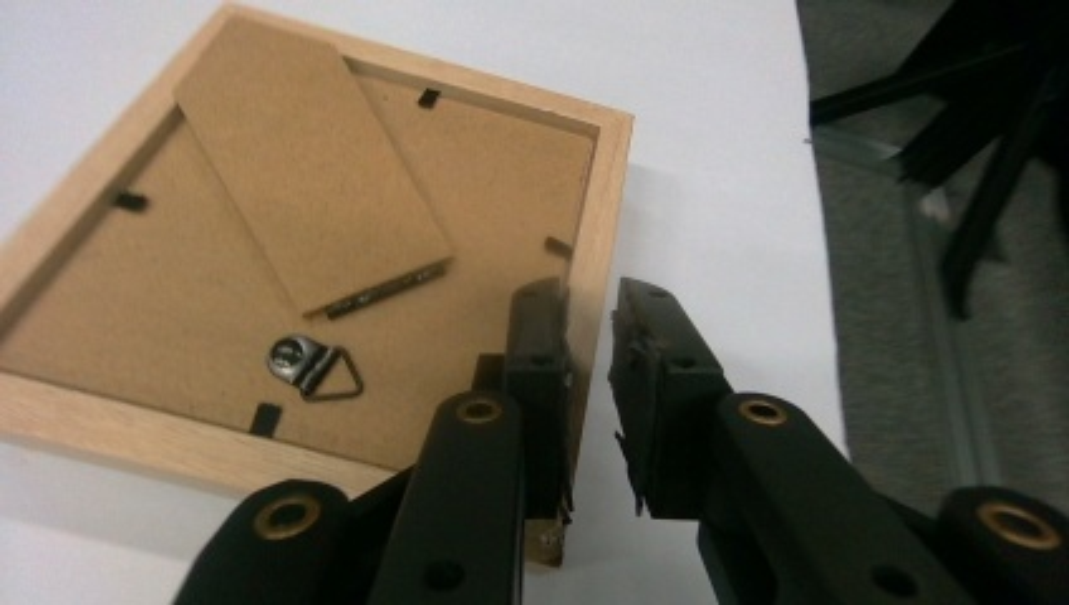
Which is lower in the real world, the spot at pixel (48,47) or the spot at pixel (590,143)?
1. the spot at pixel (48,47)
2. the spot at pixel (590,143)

1. the spot at pixel (48,47)

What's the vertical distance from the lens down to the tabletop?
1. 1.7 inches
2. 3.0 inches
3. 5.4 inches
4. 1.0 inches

3. 5.4 inches

